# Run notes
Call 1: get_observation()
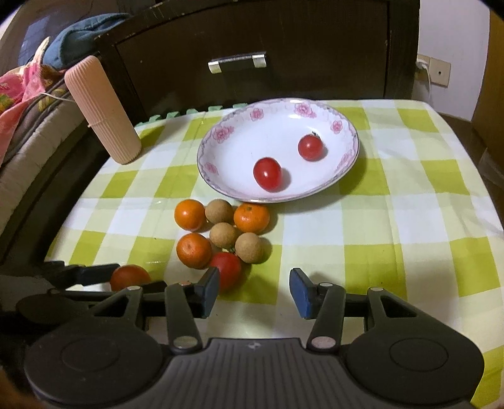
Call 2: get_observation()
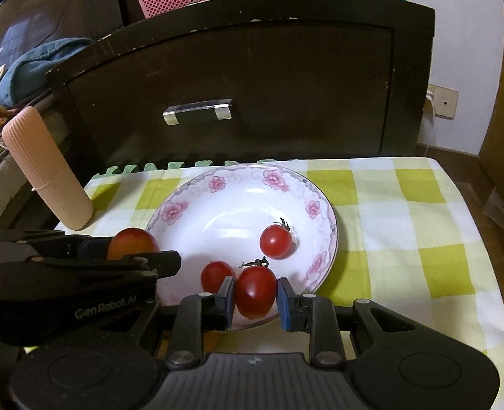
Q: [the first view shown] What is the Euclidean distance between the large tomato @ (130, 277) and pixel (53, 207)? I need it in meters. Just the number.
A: 0.252
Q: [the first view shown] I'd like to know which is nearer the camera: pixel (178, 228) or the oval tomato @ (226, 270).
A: oval tomato @ (226, 270)
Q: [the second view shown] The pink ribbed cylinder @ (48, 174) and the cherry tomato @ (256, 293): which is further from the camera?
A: pink ribbed cylinder
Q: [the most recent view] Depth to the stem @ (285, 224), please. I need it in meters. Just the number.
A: 0.230
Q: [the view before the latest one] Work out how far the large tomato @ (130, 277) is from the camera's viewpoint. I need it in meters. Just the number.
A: 0.175
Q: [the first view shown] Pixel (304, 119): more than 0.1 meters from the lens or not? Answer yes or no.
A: Yes.
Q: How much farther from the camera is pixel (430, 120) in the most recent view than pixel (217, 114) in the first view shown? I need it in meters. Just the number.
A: 0.194
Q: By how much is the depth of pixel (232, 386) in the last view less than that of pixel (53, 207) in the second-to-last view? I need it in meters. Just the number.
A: 0.233
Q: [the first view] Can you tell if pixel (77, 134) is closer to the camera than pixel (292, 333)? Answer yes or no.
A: No.
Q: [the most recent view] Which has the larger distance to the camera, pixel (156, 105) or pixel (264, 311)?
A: pixel (156, 105)
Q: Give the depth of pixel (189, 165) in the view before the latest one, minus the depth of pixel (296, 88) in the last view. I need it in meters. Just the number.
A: 0.046
